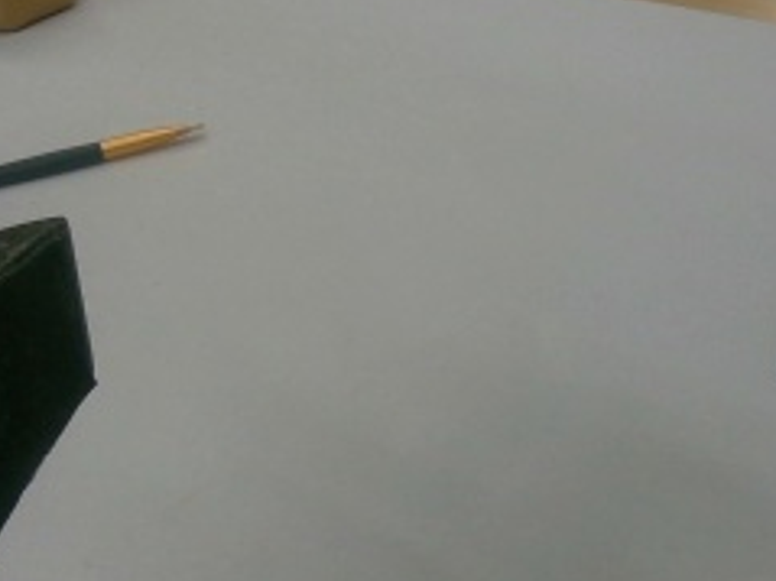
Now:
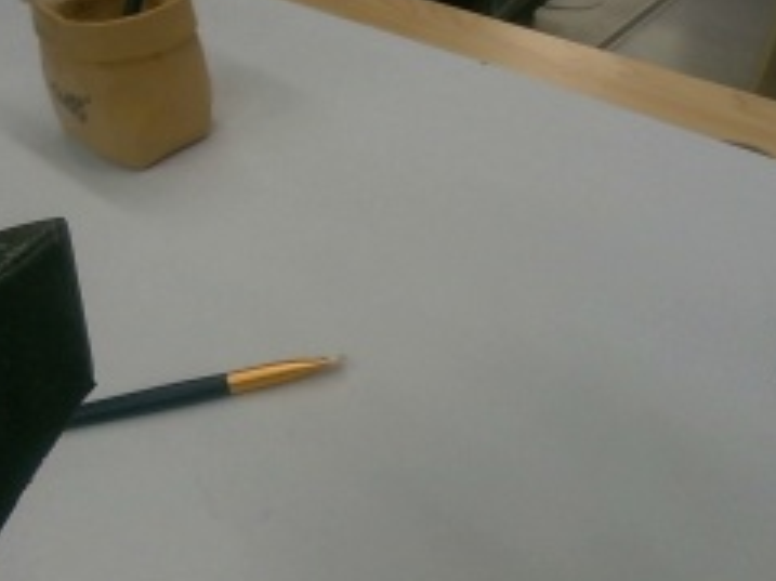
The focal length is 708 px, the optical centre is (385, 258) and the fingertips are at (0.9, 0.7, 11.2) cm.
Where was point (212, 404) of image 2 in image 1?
[88, 170]
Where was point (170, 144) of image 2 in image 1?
[36, 9]
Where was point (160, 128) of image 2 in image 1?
out of view
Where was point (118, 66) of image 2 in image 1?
out of view
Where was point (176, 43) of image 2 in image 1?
out of view
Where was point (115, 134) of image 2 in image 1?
out of view
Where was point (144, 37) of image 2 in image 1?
out of view
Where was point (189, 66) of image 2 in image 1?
out of view
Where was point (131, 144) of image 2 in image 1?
out of view
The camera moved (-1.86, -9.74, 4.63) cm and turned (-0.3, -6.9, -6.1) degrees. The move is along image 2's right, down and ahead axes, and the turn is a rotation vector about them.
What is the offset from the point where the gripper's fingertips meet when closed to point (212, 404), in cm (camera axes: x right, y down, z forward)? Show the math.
Match in image 1: (88, 170)
Lens distortion: small
With the camera's turn undone = (88, 170) rotated by (0.3, 6.9, 6.1) degrees = (194, 144)
Disparity in y = 144 - 404 = -260 px
Pixels from centre = 144 - 258 = -114 px
Depth = (focal length * move down - pixels from centre * move ahead) / disparity = (708 * (-9.74) - (-114) * 4.63) / (-260) = (-6895.92 - (-527.82)) / (-260) = -6368.1 / (-260) = 24.5 cm
Right of the camera = (x - centre x) * depth / focal length = (212 - 385) * 24.5 / 708 = -6.0 cm
Down from the camera = (y - centre y) * depth / focal length = (404 - 258) * 24.5 / 708 = 5.1 cm
From the fingertips = (right, down, depth) - fingertips = (-6.0, 5.1, 24.5) - (0.9, 0.7, 11.2) = (-6.9, 4.4, 13.3) cm
Between the fingers? no
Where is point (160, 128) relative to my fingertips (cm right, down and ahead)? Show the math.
Match in image 1: out of view, so can't triangulate
Depth: about 33.7 cm
Right of the camera = (x - centre x) * depth / focal length = (160 - 385) * 33.7 / 708 = -10.7 cm
Down from the camera = (y - centre y) * depth / focal length = (128 - 258) * 33.7 / 708 = -6.2 cm
From the fingertips = (right, down, depth) - fingertips = (-10.7, -6.2, 33.7) - (0.9, 0.7, 11.2) = (-11.6, -6.9, 22.5) cm
Between the fingers? no
